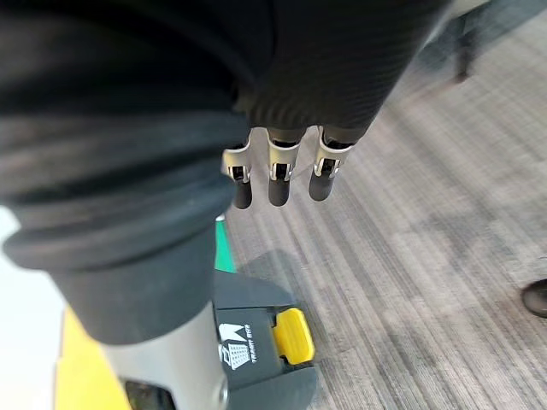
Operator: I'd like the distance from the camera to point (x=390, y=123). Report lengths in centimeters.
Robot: 65.2 cm.
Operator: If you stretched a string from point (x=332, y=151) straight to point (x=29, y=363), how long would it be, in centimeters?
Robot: About 63.5 cm, straight-line.
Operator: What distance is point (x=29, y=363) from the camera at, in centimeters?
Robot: The camera is 45.4 cm from point (x=29, y=363).
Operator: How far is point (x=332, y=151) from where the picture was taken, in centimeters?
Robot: Its depth is about 13.5 cm.
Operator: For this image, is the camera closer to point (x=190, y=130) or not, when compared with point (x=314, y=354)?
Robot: Yes
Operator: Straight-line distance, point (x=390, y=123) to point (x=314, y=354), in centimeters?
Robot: About 60.1 cm apart.
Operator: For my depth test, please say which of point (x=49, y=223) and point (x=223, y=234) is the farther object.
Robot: It would be point (x=223, y=234).
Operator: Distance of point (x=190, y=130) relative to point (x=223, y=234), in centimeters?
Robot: Somewhere around 87.1 cm.
